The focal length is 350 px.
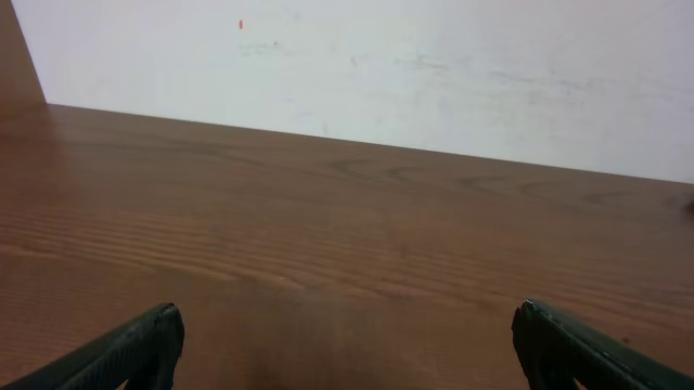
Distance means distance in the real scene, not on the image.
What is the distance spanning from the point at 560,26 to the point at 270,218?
0.49 meters

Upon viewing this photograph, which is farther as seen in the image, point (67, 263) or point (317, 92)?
point (317, 92)

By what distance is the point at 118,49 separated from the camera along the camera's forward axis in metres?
0.55

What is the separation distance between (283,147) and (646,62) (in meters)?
0.56

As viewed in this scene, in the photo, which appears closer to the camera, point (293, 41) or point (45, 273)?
point (45, 273)

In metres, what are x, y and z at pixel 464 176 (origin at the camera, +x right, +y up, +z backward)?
(0.178, 0.030, -0.547)

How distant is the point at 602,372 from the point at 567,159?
25.29 inches

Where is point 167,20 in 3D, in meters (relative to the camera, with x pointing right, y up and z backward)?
(-0.276, 0.266, -0.527)

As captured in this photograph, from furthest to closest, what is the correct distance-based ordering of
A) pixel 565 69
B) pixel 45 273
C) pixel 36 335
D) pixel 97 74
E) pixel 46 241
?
pixel 97 74 → pixel 565 69 → pixel 46 241 → pixel 45 273 → pixel 36 335

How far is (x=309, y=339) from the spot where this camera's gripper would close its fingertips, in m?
0.20

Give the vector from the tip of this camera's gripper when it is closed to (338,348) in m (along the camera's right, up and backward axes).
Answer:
(-0.007, -0.084, -0.176)

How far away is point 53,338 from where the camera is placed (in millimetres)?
251

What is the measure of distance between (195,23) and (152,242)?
14.11 inches

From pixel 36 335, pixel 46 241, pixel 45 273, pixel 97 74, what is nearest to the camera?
pixel 36 335

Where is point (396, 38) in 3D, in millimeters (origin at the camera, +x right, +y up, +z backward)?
(69, 235, -524)

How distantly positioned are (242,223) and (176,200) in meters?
0.09

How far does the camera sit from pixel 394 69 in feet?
1.79

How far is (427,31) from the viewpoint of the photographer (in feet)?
1.70

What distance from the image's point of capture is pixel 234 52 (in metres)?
0.55

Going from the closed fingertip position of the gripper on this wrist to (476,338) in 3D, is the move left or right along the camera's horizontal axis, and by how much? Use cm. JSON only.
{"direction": "right", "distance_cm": 10.7}

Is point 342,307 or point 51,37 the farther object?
point 51,37

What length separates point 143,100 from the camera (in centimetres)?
59.3

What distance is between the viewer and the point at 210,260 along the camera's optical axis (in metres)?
0.34

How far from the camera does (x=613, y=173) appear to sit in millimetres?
614

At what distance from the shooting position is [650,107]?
55.3cm

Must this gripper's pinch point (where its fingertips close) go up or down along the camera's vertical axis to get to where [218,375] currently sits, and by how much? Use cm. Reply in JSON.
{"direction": "down", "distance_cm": 9.1}

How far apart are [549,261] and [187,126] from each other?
568 millimetres
